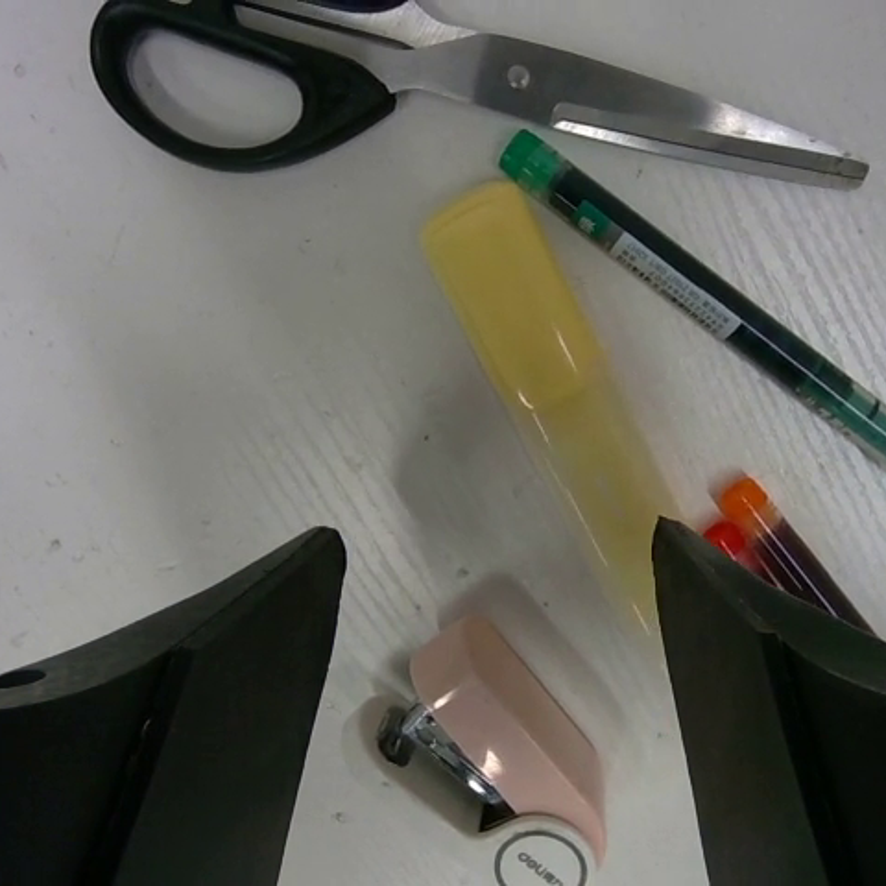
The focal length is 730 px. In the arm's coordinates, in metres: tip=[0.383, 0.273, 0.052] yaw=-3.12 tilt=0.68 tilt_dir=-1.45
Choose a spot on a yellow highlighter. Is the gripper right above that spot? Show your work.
Yellow highlighter: pixel (521, 314)
Spot straight below the gripper: (507, 512)
Offset right in the picture ≈ 0.005 m
Offset up in the picture ≈ 0.045 m
Picture right, in the arm's axes = (cos(yaw), sin(yaw)) = (cos(-3.12), sin(-3.12)) = (-1.000, -0.022)
Picture up, in the arm's axes = (-sin(yaw), cos(yaw)) = (0.022, -1.000)
Move = offset right × picture right + offset up × picture up = 0.005 × (-1.000, -0.022) + 0.045 × (0.022, -1.000) = (-0.004, -0.045) m
Goal = tip + move = (0.383, 0.273) + (-0.004, -0.045) = (0.379, 0.228) m
Length of the move = √((-0.004)² + (-0.045)²) = 0.045 m
Lined up (within 0.02 m)? 0.045 ≥ 0.02, so no
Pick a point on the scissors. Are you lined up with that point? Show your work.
Scissors: pixel (353, 54)
Spot straight below the gripper: (507, 512)
Offset right in the picture ≈ -0.029 m
Offset up in the picture ≈ 0.097 m
Picture right, in the arm's axes = (cos(yaw), sin(yaw)) = (cos(-3.12), sin(-3.12)) = (-1.000, -0.022)
Picture up, in the arm's axes = (-sin(yaw), cos(yaw)) = (0.022, -1.000)
Move = offset right × picture right + offset up × picture up = -0.029 × (-1.000, -0.022) + 0.097 × (0.022, -1.000) = (0.031, -0.096) m
Goal = tip + move = (0.383, 0.273) + (0.031, -0.096) = (0.414, 0.177) m
Length of the move = √(0.031² + (-0.096)²) = 0.101 m
Lined up (within 0.02 m)? 0.101 ≥ 0.02, so no
